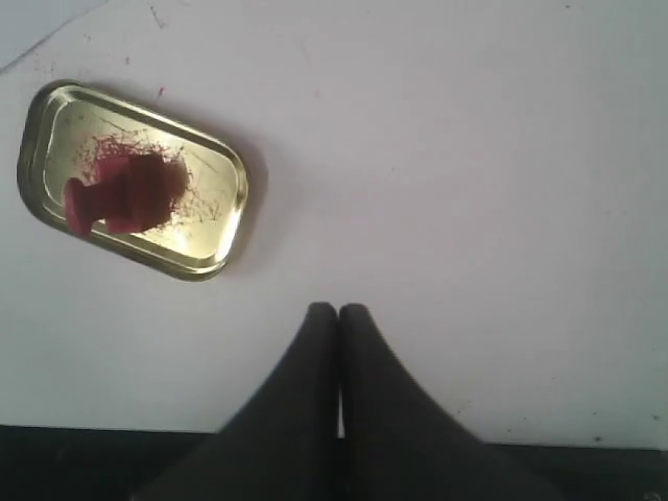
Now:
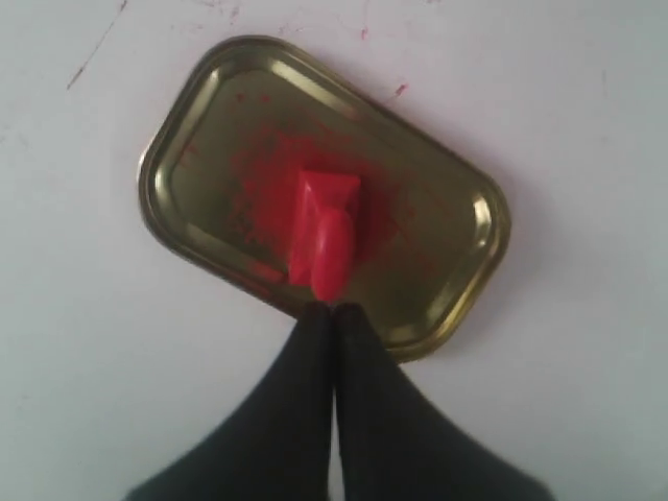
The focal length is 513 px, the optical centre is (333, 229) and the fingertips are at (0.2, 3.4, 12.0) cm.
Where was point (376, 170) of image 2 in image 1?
[159, 149]
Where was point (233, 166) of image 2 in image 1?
[73, 164]
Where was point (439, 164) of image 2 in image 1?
[196, 137]
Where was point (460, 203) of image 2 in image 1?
[221, 161]
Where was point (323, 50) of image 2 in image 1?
[107, 77]
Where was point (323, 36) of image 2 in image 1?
[104, 69]
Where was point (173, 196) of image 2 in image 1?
[45, 189]
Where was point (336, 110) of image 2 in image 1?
[123, 115]
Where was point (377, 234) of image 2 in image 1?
[173, 193]
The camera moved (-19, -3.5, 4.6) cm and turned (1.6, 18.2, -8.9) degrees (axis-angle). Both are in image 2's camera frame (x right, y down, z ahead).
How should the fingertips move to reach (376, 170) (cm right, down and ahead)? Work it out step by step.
Match in image 1: (159, 149)
Lens distortion: small
With the camera's turn undone = (159, 149) rotated by (-1.6, -18.2, 8.9) degrees = (-33, 106)
Disparity in x = -33 - 376 = -409 px
Pixels from centre = -33 - 333 = -366 px
Depth = (focal length * move right - pixels from centre * move ahead) / disparity = (513 * (-19) - (-366) * 4.6) / (-409) = (-9747 - (-1683.6)) / (-409) = -8063.4 / (-409) = 19.7 cm
Right of the camera = (x - centre x) * depth / focal length = (376 - 333) * 19.7 / 513 = 1.7 cm
Down from the camera = (y - centre y) * depth / focal length = (170 - 229) * 19.7 / 513 = -2.3 cm
From the fingertips = (right, down, depth) - fingertips = (1.7, -2.3, 19.7) - (0.2, 3.4, 12.0) = (1.5, -5.7, 7.7) cm
Between the fingers? no
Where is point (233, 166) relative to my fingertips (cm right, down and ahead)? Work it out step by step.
Match in image 1: (73, 164)
Lens distortion: small
With the camera's turn undone = (73, 164) rotated by (-1.6, -18.2, 8.9) degrees = (-161, 100)
Disparity in x = -161 - 233 = -394 px
Pixels from centre = -161 - 333 = -494 px
Depth = (focal length * move right - pixels from centre * move ahead) / disparity = (513 * (-19) - (-494) * 4.6) / (-394) = (-9747 - (-2272.4)) / (-394) = -7474.6 / (-394) = 19.0 cm
Right of the camera = (x - centre x) * depth / focal length = (233 - 333) * 19.0 / 513 = -3.7 cm
Down from the camera = (y - centre y) * depth / focal length = (166 - 229) * 19.0 / 513 = -2.3 cm
From the fingertips = (right, down, depth) - fingertips = (-3.7, -2.3, 19.0) - (0.2, 3.4, 12.0) = (-3.9, -5.7, 7.0) cm
Between the fingers? no
